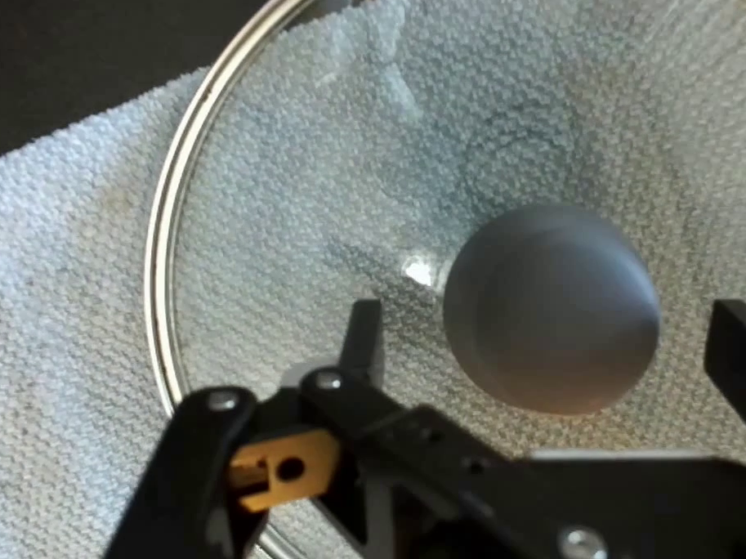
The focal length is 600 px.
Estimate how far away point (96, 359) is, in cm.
21.6
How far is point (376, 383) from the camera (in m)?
0.14
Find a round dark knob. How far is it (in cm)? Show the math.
Pixel: (550, 298)
Endpoints: (444, 310), (658, 310)
Span in pixels = 658 - 444 = 214 px
Physical span: about 6.0 cm
Distance from the camera = focal length * physical span / span in pixels = 600 * 6.0 / 214 = 16.8 cm
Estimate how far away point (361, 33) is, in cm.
20.4
